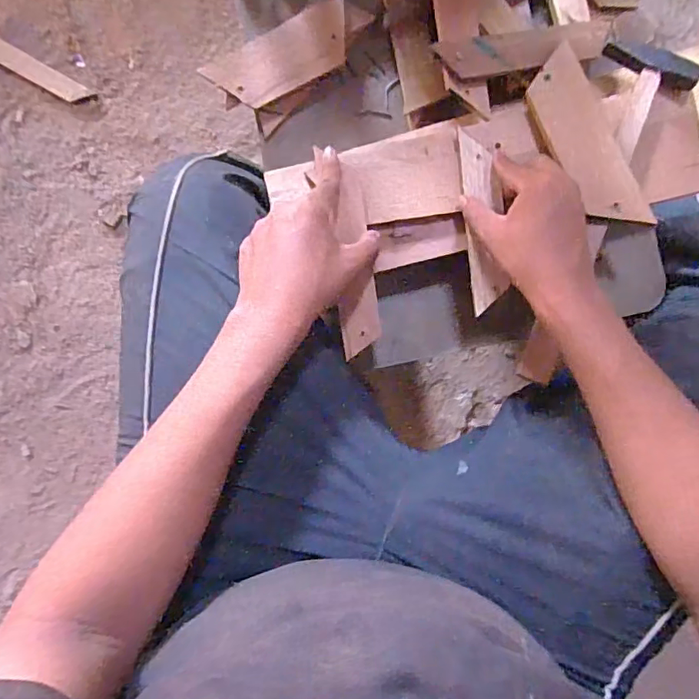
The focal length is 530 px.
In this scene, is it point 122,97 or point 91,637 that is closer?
point 91,637

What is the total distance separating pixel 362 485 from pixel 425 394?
55.7 centimetres

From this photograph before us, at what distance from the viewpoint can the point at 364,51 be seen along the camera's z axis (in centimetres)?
53.3

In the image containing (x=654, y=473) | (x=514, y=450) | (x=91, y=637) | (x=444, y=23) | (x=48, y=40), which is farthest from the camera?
(x=48, y=40)

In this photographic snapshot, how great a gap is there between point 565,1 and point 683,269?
0.289 metres

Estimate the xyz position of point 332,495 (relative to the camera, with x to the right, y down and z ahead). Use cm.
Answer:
(-1.1, 11.6, 41.8)

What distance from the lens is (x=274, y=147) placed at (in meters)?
0.531

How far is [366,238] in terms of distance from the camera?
438 millimetres

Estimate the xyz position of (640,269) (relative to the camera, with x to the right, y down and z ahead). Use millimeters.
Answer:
(306, -83, 532)

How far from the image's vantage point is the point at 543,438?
44.6 cm

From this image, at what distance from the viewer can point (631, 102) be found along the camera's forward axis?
487 millimetres

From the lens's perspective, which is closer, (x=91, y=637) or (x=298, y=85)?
(x=91, y=637)

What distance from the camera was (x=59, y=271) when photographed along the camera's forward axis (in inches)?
36.62

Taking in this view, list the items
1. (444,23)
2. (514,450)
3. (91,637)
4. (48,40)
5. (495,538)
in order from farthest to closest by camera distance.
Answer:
(48,40) > (444,23) > (514,450) > (495,538) > (91,637)

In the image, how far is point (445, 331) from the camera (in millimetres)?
534

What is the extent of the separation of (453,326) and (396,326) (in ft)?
0.202

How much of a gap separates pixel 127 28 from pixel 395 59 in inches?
24.81

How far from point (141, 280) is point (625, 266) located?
0.471 m

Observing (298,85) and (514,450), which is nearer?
(514,450)

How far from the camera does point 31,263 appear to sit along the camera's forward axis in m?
0.931

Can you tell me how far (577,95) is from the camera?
1.564 feet

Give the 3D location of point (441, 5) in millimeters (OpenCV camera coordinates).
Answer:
(86, -315, 485)

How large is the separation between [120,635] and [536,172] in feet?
1.398
